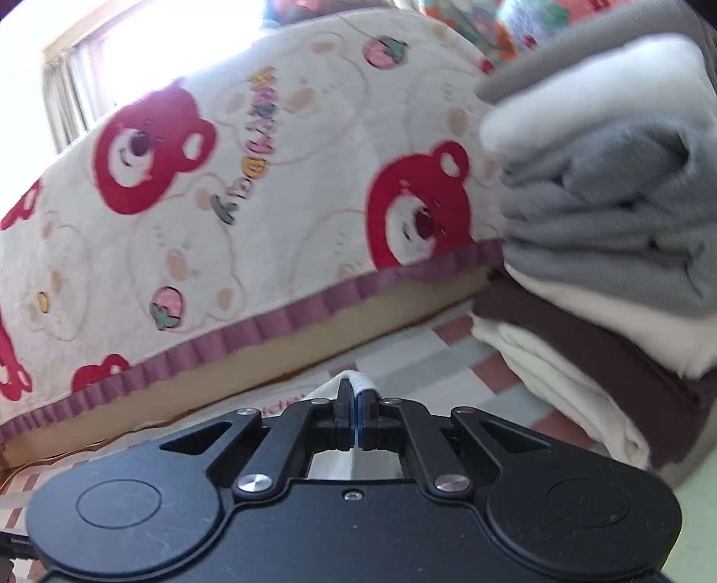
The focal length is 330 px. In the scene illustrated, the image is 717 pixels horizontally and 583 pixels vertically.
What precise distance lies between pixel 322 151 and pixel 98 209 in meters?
0.393

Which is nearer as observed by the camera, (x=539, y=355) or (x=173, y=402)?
(x=539, y=355)

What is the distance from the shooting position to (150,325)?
19.60 inches

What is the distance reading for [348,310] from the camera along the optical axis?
0.540 m

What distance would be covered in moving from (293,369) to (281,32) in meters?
0.576

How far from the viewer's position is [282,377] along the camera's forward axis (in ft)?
1.874

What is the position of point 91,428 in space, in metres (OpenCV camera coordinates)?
(-0.601, 0.260, 0.561)

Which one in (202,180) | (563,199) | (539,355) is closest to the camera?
(563,199)

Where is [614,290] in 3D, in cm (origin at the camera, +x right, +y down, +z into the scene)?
(23.0, -2.2, 22.9)

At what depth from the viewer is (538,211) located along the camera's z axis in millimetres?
312

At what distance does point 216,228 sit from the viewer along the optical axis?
18.20 inches

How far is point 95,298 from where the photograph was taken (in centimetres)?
46.5

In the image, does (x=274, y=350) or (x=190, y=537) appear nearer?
(x=190, y=537)

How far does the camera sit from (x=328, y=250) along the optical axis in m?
0.496

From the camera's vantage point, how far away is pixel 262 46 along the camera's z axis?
1.280 feet

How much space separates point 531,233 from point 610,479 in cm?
35.3

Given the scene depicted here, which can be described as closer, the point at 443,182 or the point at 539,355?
the point at 539,355

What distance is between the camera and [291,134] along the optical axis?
1.416 ft

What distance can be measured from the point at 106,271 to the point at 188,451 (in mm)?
551

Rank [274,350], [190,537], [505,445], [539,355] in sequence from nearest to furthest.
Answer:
[190,537] → [505,445] → [539,355] → [274,350]

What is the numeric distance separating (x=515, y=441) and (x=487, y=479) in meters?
0.016

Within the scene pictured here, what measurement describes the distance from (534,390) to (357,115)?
0.445 m

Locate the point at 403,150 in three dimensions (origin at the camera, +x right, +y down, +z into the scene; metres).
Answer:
(0.074, -0.244, 0.450)
